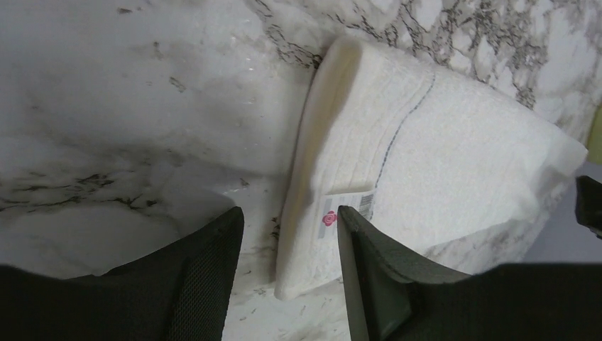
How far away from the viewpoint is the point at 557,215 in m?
0.762

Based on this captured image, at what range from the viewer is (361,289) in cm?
9.0

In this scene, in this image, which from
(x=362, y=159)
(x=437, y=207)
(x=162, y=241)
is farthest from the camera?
(x=437, y=207)

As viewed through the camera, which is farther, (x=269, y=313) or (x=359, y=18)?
(x=269, y=313)

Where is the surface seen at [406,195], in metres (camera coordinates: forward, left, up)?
(0.224, -0.075, -0.015)

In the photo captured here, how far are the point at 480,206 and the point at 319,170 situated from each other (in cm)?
25.7

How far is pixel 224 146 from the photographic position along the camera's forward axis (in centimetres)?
13.0

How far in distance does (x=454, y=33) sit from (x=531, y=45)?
13.2 cm

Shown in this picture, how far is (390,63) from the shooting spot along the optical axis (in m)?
0.144

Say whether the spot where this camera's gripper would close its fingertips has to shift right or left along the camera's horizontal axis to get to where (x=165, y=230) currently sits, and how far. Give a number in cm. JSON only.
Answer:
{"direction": "left", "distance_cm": 5.2}

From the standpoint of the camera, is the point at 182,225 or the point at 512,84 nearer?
the point at 182,225

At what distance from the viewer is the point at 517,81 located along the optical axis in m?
0.284

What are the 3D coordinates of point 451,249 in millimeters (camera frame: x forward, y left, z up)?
(380, -183, -93)

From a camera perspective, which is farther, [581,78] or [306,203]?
[581,78]

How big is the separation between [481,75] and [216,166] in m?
0.219

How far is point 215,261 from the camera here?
3.97 inches

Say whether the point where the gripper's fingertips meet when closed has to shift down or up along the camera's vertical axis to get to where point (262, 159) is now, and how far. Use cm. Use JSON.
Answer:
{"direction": "up", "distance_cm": 2.6}

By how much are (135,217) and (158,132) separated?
36mm

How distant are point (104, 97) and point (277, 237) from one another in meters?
0.111

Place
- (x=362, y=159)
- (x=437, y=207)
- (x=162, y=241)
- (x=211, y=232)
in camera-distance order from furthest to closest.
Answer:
(x=437, y=207) > (x=362, y=159) > (x=162, y=241) > (x=211, y=232)

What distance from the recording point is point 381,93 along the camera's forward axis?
0.153 m

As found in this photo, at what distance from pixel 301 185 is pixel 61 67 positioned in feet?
0.344

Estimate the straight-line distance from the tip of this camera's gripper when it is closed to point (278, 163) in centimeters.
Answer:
2.5

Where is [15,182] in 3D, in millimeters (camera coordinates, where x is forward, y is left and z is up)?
(93, 88, -2)

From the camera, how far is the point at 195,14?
103 millimetres

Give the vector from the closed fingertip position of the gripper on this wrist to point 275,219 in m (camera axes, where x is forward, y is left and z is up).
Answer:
(0.019, 0.008, -0.006)

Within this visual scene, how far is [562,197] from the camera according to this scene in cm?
74.4
